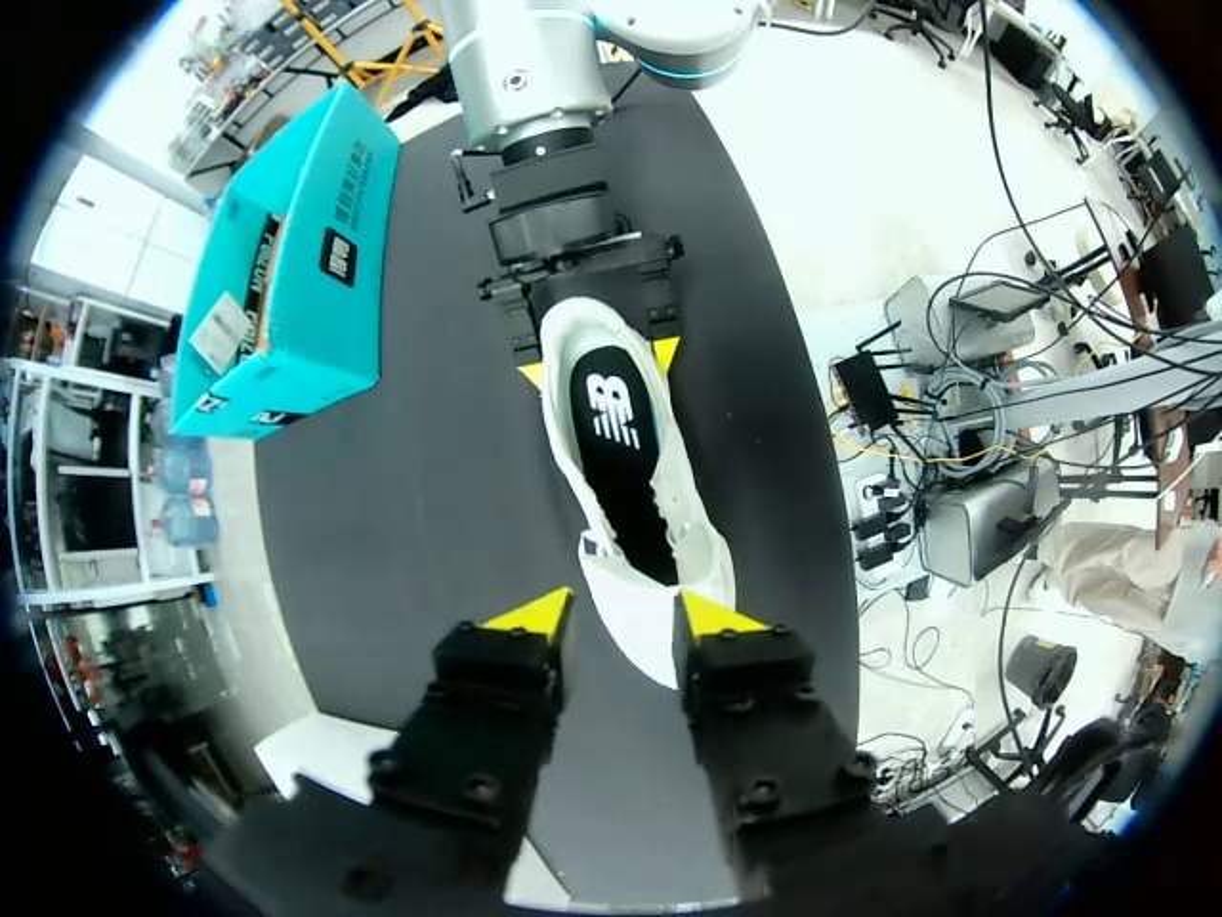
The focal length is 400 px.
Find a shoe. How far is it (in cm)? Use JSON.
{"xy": [608, 438], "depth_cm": 28.8}
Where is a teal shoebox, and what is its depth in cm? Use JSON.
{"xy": [340, 161], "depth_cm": 28.0}
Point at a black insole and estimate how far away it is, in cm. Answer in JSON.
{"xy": [608, 396], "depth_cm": 28.9}
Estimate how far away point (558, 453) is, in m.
0.251
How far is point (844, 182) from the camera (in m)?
1.036
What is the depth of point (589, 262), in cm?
24.6
